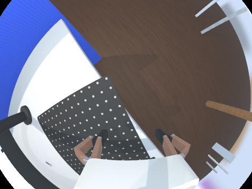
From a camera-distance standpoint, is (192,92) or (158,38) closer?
(158,38)

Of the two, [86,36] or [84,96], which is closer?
[84,96]

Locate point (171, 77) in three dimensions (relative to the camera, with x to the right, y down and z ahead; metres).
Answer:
(0.568, -0.213, 1.047)

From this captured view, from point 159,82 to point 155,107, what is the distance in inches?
12.05

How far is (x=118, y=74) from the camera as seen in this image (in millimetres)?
1029

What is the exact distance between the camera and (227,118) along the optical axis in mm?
1196

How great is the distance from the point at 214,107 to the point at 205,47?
3.302 feet

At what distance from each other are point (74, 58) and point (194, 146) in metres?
2.088

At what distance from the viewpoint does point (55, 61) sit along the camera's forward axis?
0.731ft

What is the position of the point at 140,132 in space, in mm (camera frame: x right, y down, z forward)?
(42, 114, 257)

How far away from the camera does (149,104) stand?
108.2 cm

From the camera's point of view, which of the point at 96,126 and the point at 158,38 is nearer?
the point at 96,126

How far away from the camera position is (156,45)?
992 mm

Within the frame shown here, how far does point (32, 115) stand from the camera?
0.243 meters

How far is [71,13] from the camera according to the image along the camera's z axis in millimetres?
876

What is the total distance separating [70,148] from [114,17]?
1397 millimetres

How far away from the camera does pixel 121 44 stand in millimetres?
984

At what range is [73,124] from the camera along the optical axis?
0.247 metres

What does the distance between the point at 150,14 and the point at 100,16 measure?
70.6cm

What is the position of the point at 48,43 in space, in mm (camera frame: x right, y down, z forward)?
(-283, -182, 212)

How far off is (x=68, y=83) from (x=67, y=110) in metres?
0.082
